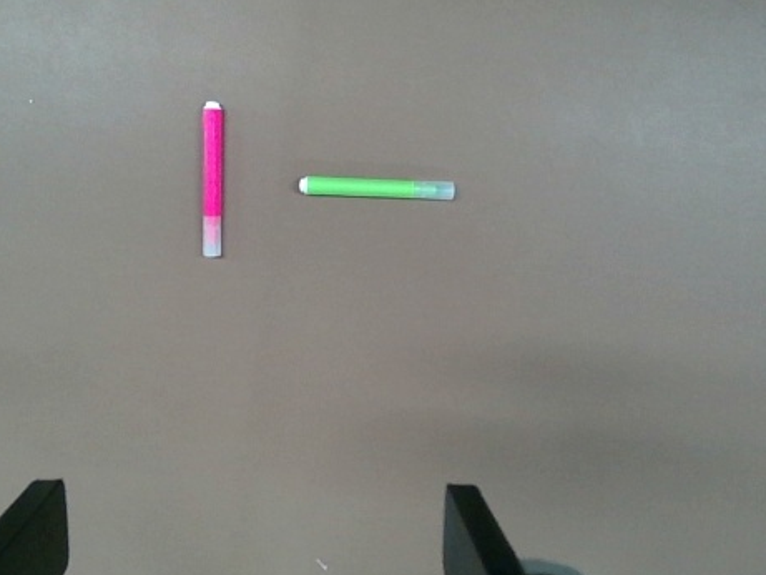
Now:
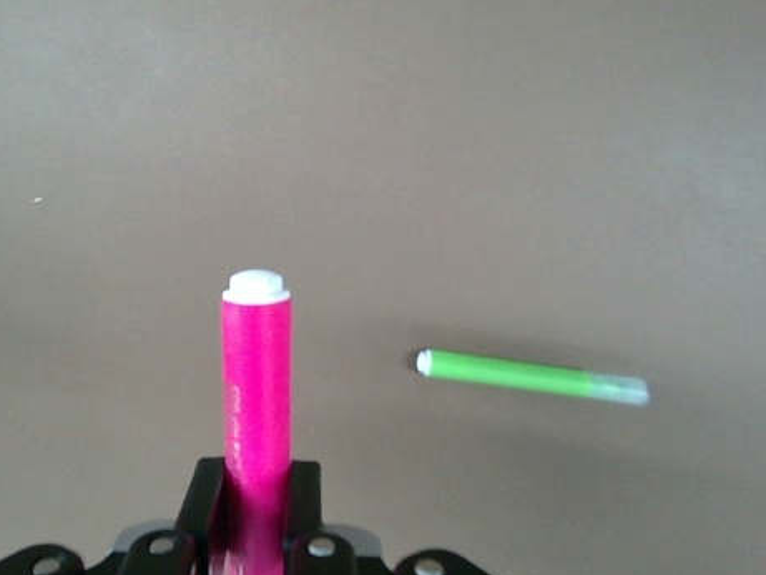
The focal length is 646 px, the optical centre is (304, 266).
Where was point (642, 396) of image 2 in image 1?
[451, 193]
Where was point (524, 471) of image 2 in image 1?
[382, 256]
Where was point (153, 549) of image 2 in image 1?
on the gripper
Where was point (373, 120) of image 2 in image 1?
[251, 23]
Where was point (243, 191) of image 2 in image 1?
[170, 81]
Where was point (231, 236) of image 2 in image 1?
[166, 113]
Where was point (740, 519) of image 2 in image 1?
[532, 274]
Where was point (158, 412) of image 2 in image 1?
[129, 242]
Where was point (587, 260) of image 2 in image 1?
[405, 104]
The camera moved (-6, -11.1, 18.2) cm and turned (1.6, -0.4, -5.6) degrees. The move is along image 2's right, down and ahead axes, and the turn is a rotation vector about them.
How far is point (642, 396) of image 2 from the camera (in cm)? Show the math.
Match in image 1: (451, 193)
Lens distortion: small
Corrected for the turn = (451, 193) rotated by (-1.6, 0.4, 5.6) degrees = (461, 226)
Parallax in x = 461 - 642 = -181 px
Pixels from centre = 461 - 304 = 157 px
Depth = (focal length * move right - pixels from centre * move ahead) / parallax = (646 * (-6) - 157 * 18.2) / (-181) = (-3876 - 2857.4) / (-181) = -6733.4 / (-181) = 37.2 cm
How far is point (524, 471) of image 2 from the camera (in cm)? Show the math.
Match in image 1: (382, 256)
Lens distortion: small
Corrected for the turn = (382, 256) rotated by (-1.6, 0.4, 5.6) degrees = (386, 282)
Parallax in y = 282 - 471 = -189 px
Pixels from centre = 282 - 266 = 16 px
Depth = (focal length * move down - pixels from centre * move ahead) / parallax = (646 * (-11.1) - 16 * 18.2) / (-189) = (-7170.6 - 291.2) / (-189) = -7461.8 / (-189) = 39.5 cm
